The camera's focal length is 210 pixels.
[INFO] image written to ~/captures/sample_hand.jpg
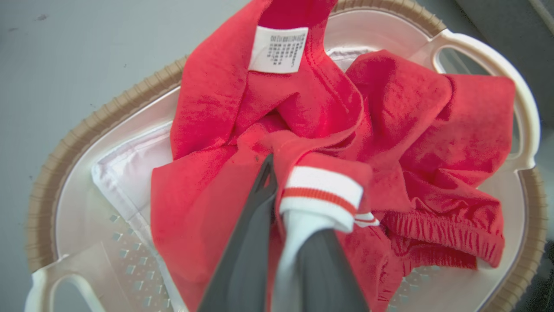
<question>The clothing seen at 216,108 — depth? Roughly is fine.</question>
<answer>129 mm.</answer>
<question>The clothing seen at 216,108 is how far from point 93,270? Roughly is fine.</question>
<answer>122 mm.</answer>
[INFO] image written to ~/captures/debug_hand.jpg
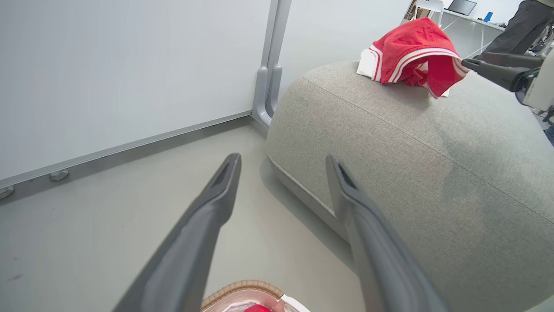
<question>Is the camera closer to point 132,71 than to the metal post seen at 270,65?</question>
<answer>Yes.</answer>
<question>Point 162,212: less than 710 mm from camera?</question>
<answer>Yes.</answer>
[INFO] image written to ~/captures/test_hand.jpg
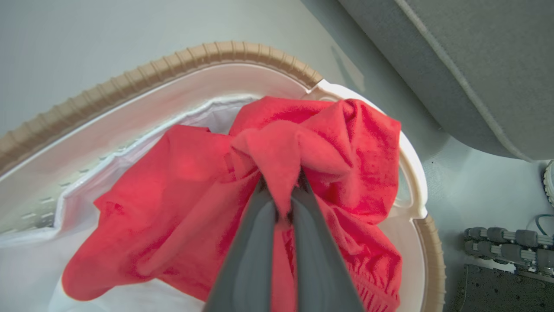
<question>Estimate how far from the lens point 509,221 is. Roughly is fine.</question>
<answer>412 mm.</answer>
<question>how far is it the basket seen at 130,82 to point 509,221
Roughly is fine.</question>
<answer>665 mm.</answer>
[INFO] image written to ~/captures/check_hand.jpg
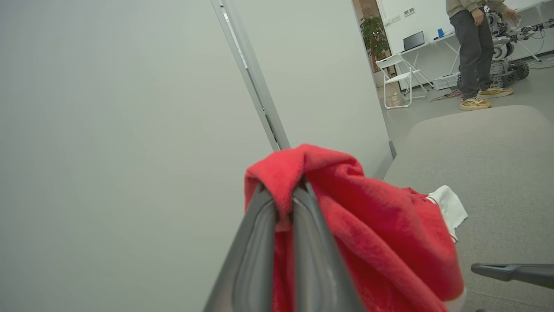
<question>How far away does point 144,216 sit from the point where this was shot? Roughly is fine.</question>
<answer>428 mm.</answer>
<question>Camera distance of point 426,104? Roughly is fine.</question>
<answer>2749 mm.</answer>
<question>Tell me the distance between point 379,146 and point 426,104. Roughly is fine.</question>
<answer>2073 mm.</answer>
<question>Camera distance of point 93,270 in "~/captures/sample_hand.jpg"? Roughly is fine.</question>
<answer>118 mm.</answer>
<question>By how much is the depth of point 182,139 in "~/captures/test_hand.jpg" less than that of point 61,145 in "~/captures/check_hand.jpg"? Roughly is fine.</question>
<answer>199 mm.</answer>
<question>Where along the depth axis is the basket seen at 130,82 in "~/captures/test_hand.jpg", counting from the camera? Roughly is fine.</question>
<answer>98 mm.</answer>
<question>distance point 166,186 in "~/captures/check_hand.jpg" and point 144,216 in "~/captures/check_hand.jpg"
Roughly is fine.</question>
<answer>73 mm.</answer>
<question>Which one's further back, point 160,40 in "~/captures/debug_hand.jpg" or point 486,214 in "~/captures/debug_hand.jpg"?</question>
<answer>Point 160,40 in "~/captures/debug_hand.jpg".</answer>
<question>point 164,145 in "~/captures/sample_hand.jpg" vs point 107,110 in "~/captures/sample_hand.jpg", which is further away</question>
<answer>Point 164,145 in "~/captures/sample_hand.jpg".</answer>
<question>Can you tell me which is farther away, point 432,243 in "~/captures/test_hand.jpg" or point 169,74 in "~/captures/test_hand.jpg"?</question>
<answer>Point 432,243 in "~/captures/test_hand.jpg".</answer>
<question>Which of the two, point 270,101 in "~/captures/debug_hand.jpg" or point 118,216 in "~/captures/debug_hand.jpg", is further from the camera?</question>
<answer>Point 270,101 in "~/captures/debug_hand.jpg".</answer>
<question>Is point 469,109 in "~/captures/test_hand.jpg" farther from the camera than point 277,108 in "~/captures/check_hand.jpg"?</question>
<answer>No.</answer>
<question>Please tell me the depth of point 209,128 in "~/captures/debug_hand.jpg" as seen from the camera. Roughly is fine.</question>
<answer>735 mm.</answer>
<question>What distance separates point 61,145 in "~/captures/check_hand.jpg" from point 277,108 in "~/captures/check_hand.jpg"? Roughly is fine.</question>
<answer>560 mm.</answer>
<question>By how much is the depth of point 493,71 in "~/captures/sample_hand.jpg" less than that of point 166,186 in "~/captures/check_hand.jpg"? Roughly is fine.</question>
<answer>332 mm.</answer>
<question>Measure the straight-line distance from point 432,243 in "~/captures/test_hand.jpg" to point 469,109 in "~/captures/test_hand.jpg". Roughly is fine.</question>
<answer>226 mm.</answer>
